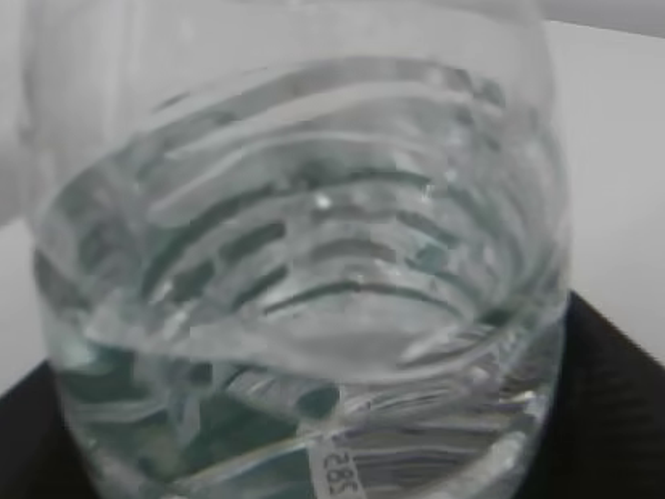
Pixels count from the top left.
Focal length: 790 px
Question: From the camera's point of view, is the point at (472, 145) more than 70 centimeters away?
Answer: nope

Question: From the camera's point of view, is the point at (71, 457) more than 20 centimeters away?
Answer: nope

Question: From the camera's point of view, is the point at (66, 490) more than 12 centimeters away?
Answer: nope

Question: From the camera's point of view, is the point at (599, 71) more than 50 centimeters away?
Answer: nope

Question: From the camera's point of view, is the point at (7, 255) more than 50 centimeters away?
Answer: nope

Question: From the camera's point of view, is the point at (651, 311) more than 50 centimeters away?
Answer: nope

